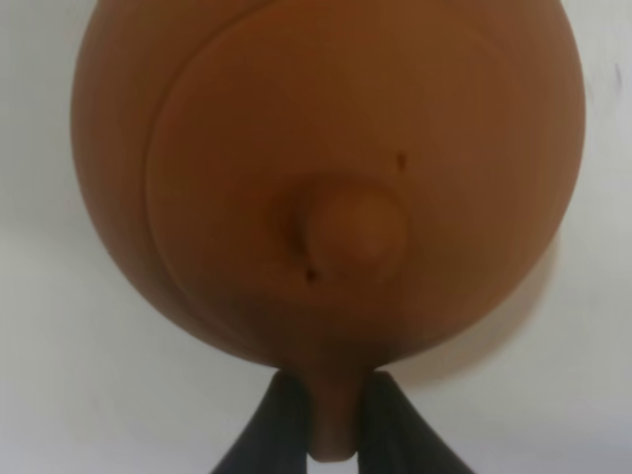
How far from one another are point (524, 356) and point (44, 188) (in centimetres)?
18.5

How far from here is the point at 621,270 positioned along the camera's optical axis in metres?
0.21

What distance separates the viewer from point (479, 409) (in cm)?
24.6

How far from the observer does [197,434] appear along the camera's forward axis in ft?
0.84

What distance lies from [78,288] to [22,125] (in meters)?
0.06

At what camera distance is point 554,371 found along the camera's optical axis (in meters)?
0.24

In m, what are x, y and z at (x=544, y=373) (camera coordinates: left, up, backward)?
(-0.090, -0.055, -0.237)

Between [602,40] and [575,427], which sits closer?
[602,40]

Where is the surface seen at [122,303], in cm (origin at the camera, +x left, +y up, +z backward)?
(7.2, -2.6, -22.5)

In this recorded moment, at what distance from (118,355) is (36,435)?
0.199 feet

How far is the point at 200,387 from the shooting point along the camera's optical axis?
0.802 ft

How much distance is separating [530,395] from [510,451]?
0.103ft

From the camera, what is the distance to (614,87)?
185 millimetres

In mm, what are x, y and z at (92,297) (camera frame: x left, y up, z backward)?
(83, -24, -224)

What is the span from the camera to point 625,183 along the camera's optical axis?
7.85 inches

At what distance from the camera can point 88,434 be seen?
0.850ft

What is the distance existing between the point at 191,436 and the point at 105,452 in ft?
0.13

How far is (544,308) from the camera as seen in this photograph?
0.731 ft

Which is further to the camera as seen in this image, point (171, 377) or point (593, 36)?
point (171, 377)

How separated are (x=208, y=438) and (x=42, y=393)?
0.07m

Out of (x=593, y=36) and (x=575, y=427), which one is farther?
(x=575, y=427)
